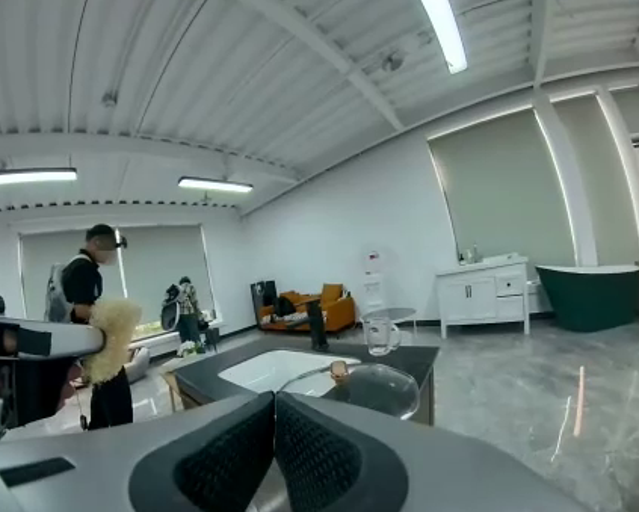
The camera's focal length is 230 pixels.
Quick one: depth of the spot at pixel [345, 233] (feet)? Approximately 12.4 ft
Estimate how far from the lens the spot at pixel [357, 82] is. Use feet. Approximately 6.6 ft
how far away is the spot at pixel [245, 200] from the camera in this shot
Use feet. Approximately 16.0 ft
The spot at pixel [337, 317] is it farther from camera than the spot at pixel [215, 376]? Reply YES or NO. YES
From the camera, how far is the spot at pixel [114, 281] (feet)? Approximately 9.8 ft
what is distance of the spot at pixel [456, 186] to the camera
Use feet. Approximately 9.5 ft
